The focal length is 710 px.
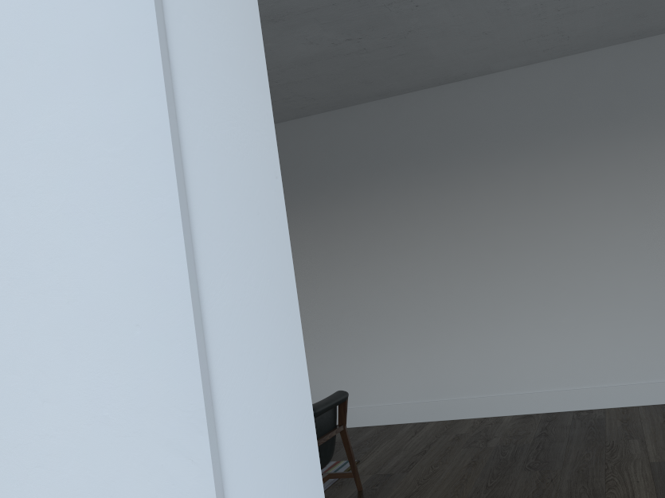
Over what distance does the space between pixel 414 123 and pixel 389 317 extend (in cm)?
194

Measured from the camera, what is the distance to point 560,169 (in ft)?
21.1

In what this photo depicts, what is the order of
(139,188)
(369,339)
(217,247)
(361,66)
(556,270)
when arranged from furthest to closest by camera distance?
(369,339)
(556,270)
(361,66)
(139,188)
(217,247)

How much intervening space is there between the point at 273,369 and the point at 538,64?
5978 millimetres

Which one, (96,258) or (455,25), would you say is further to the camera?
(455,25)

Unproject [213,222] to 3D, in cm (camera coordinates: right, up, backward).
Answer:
(-19, 4, -111)

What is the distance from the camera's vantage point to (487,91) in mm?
6678

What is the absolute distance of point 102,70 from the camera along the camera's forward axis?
60.4 inches

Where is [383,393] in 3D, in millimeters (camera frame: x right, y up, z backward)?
(509, -1437, -7032)

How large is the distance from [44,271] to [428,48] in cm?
467

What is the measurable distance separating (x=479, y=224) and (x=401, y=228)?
0.77 meters

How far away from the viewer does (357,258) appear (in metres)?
7.14

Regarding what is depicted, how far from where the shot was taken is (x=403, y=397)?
6.96 metres

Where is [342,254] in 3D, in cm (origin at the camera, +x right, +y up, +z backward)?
(10, -6, -720)

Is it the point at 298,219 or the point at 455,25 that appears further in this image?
the point at 298,219

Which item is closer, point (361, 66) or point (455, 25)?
point (455, 25)

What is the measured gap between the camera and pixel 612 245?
626 cm

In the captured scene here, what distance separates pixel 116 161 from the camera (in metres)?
1.52

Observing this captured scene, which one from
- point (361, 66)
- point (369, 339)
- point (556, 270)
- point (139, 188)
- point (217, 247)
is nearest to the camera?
point (217, 247)

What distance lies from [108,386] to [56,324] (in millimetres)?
187

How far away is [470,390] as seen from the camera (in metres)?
6.72

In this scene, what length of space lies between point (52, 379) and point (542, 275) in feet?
18.2

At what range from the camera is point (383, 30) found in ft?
16.9
